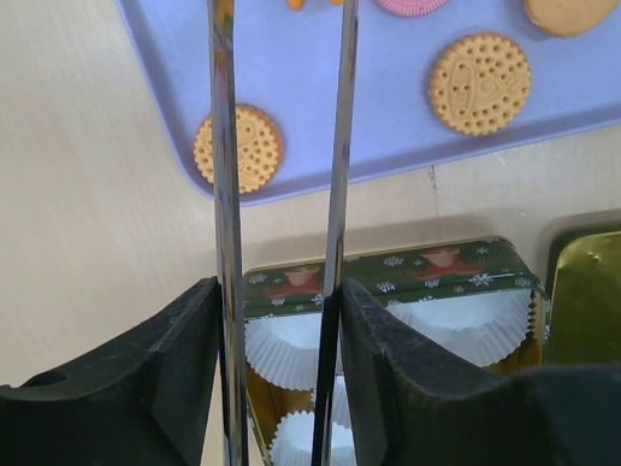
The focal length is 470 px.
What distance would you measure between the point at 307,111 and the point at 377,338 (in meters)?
0.178

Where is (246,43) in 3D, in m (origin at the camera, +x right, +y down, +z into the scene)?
(-0.033, -0.096, 0.238)

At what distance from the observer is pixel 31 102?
262 millimetres

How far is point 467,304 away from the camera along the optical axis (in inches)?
10.90

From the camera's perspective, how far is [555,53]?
0.753ft

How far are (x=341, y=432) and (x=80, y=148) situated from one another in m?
0.243

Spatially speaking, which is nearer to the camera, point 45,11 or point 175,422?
point 175,422

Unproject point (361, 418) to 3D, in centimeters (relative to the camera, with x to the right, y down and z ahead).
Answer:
(1.2, 4.2, 10.6)

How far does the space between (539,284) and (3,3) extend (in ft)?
1.018

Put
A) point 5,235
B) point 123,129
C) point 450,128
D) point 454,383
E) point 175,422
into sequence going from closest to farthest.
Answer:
1. point 454,383
2. point 175,422
3. point 450,128
4. point 123,129
5. point 5,235

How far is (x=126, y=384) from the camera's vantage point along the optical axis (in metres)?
0.071

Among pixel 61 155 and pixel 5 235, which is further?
pixel 5 235

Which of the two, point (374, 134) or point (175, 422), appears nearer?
point (175, 422)

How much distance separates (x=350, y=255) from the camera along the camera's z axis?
286mm

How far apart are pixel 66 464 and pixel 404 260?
0.230 meters

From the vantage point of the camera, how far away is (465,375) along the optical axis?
0.073 meters

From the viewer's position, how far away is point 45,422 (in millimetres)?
48

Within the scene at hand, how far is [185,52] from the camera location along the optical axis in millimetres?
241

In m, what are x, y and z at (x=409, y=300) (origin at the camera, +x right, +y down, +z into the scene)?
(0.049, 0.033, 0.235)

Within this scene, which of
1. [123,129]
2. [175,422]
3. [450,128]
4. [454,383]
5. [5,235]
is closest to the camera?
[454,383]

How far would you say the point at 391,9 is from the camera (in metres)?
0.221

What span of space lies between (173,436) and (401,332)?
0.168 feet

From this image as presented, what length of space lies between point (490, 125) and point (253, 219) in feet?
0.459
